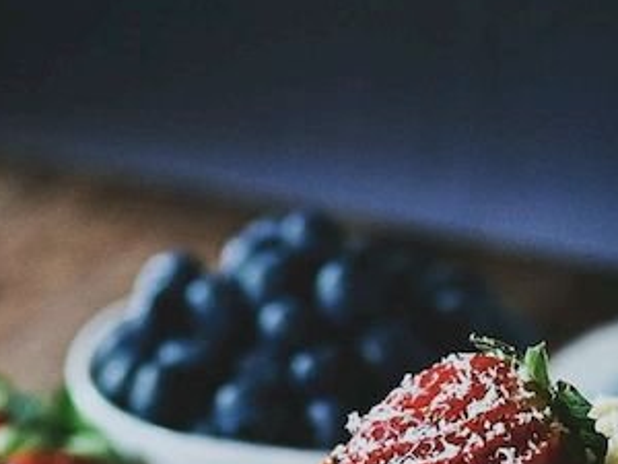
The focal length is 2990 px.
The spot at (427, 392) and the bowl of blueberries at pixel (264, 368) sit about 14.1cm from each other.
The spot at (283, 283) and the spot at (260, 361) sit about 2.6cm from each other.
The spot at (427, 392) lies at roughly 51.7cm from the camera.
From the lens, the bowl of blueberries at pixel (264, 368) is about 65.3cm away.
